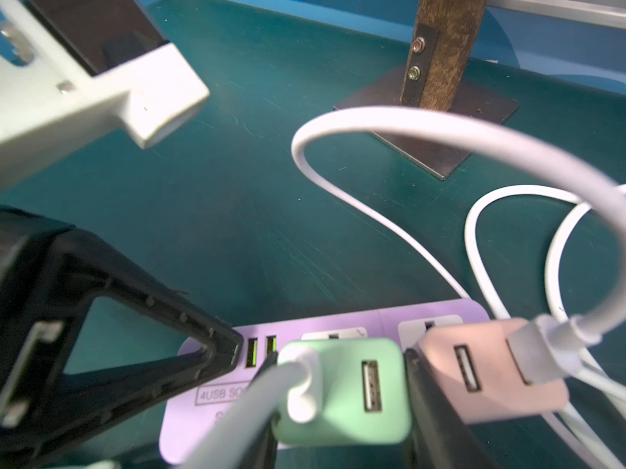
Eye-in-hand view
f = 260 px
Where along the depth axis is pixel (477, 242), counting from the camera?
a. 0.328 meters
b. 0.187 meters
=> b. 0.187 meters
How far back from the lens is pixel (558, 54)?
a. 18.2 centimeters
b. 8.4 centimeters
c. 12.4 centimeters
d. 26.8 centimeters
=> d. 26.8 centimeters
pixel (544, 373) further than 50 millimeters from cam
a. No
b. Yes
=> b. Yes
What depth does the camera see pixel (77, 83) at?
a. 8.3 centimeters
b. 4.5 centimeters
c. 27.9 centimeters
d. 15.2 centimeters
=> a. 8.3 centimeters
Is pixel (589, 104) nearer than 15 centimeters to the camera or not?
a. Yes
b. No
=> b. No
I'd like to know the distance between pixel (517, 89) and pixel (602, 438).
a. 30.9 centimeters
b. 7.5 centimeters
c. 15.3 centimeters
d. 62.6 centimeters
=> a. 30.9 centimeters
